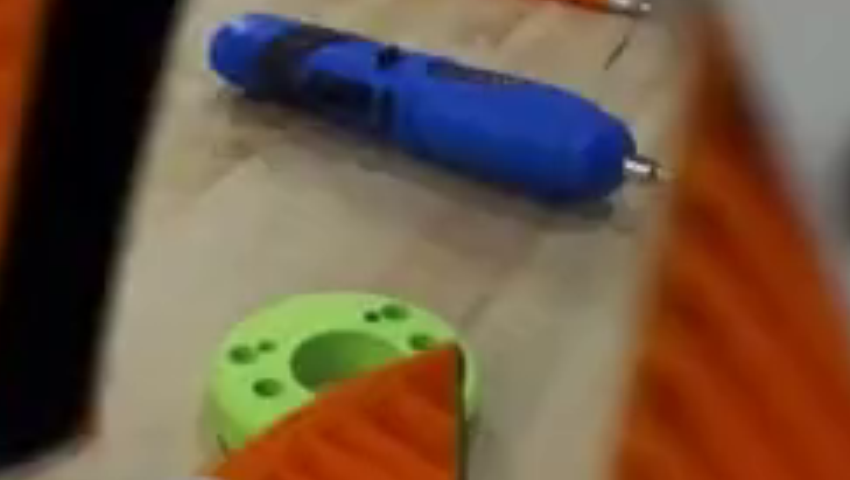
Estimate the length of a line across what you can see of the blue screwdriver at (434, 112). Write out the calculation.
Real size ≈ 4.3 cm
Edges: (421, 155), (450, 61)
Size in pixels = sqrt((450 - 421)^2 + (155 - 61)^2) = 98 px
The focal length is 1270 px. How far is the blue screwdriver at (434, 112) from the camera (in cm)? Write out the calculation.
Distance from the camera = focal length * real size / size in pixels = 1270 * 4.3 / 98 = 55.7 cm
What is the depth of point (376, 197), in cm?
54.7
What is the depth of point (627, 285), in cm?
51.0
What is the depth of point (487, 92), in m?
0.543
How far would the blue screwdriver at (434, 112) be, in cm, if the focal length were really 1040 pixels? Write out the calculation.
Distance from the camera = focal length * real size / size in pixels = 1040 * 4.3 / 98 = 45.6 cm
